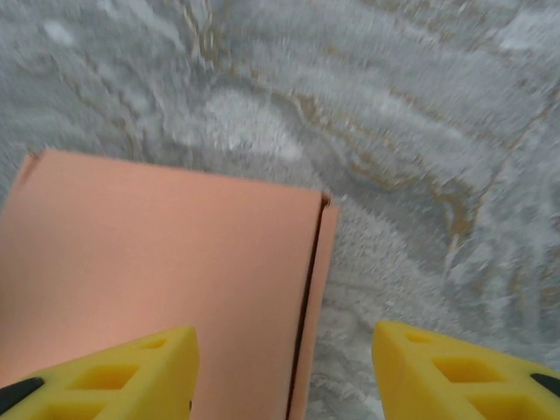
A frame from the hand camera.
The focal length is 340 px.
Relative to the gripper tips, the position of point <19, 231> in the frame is higher.
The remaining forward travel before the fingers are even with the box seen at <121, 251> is 5.2 cm.
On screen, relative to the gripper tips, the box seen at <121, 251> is higher.
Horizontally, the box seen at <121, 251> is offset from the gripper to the left.
